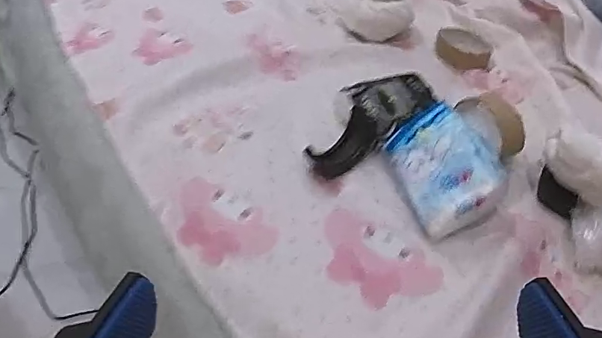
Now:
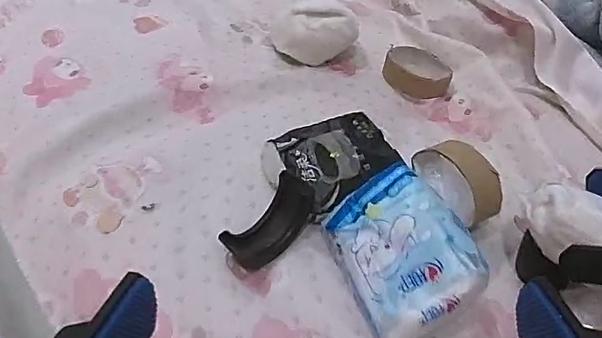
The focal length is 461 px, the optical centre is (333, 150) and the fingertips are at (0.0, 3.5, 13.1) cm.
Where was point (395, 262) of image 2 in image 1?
[437, 169]
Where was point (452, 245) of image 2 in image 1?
[480, 156]
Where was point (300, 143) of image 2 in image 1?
[366, 90]
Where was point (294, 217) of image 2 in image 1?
[361, 143]
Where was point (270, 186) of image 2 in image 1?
[342, 122]
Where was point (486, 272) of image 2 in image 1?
[506, 177]
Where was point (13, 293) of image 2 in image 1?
[123, 205]
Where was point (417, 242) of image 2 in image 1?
[453, 153]
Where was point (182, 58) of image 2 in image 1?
[267, 32]
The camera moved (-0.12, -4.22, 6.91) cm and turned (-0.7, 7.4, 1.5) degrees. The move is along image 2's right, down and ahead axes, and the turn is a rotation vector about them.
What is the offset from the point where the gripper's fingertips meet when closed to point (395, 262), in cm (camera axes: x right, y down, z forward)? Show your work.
Same point in image 1: (437, 169)
Lens distortion: small
Corrected for the turn = (437, 169) rotated by (0.7, -7.4, -1.5) degrees = (376, 161)
Parallax in y = 161 - 262 = -101 px
Pixels from centre = 161 - 150 = 11 px
Depth = (focal length * move down - pixels from centre * move ahead) / parallax = (461 * (-4.22) - 11 * 6.91) / (-101) = (-1945.42 - 76.01) / (-101) = -2021.43 / (-101) = 20.0 cm
Right of the camera: about 2.8 cm
Down from the camera: about 5.0 cm
From the fingertips = (right, down, depth) - fingertips = (2.8, 5.0, 20.0) - (0.0, 3.5, 13.1) = (2.8, 1.5, 6.9) cm
Would the fingertips close on that exact spot? no
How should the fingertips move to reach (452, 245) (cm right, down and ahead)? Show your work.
Same point in image 1: (480, 156)
Lens distortion: small
Corrected for the turn = (480, 156) rotated by (0.7, -7.4, -1.5) degrees = (417, 147)
Parallax in y = 147 - 245 = -98 px
Pixels from centre = 147 - 150 = -3 px
Depth = (focal length * move down - pixels from centre * move ahead) / parallax = (461 * (-4.22) - (-3) * 6.91) / (-98) = (-1945.42 - (-20.73)) / (-98) = -1924.69 / (-98) = 19.6 cm
Right of the camera: about 5.3 cm
Down from the camera: about 4.2 cm
From the fingertips = (right, down, depth) - fingertips = (5.3, 4.2, 19.6) - (0.0, 3.5, 13.1) = (5.3, 0.7, 6.5) cm
Would the fingertips close on that exact spot? no
